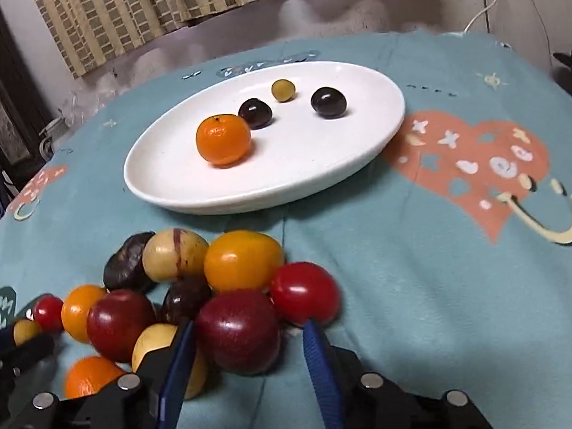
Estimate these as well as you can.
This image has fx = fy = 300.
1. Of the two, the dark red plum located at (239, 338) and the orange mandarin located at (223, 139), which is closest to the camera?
Between the dark red plum located at (239, 338) and the orange mandarin located at (223, 139), the one closer to the camera is the dark red plum.
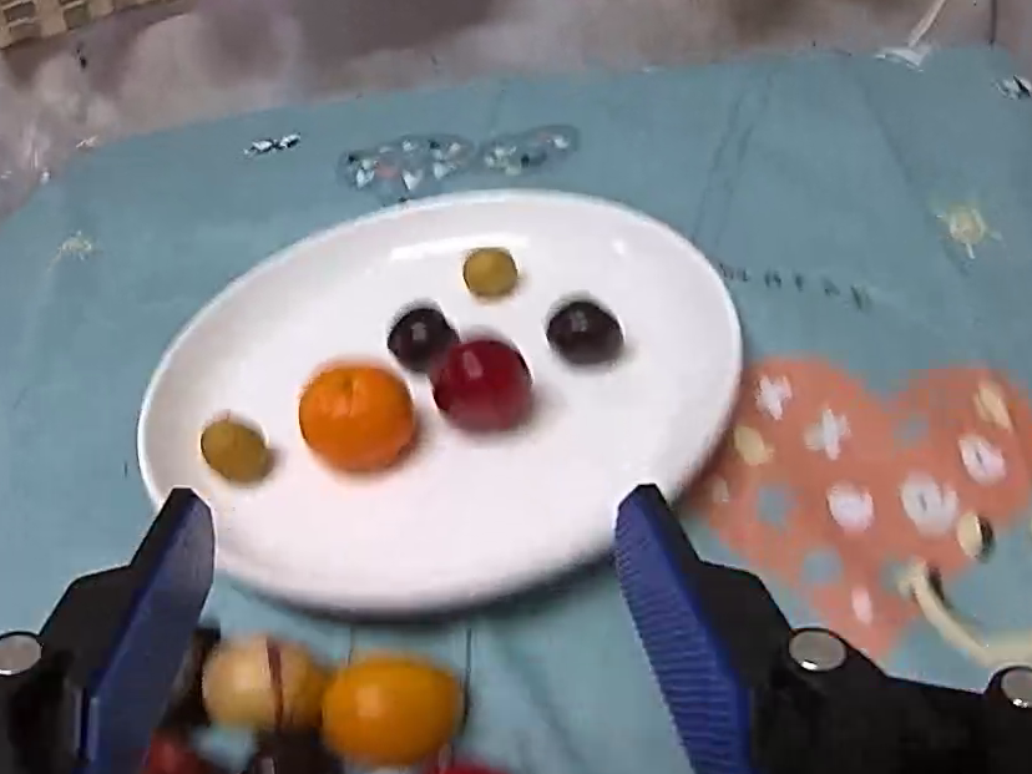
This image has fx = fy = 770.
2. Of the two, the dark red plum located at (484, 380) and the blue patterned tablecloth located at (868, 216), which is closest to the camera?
Between the dark red plum located at (484, 380) and the blue patterned tablecloth located at (868, 216), the one closer to the camera is the dark red plum.
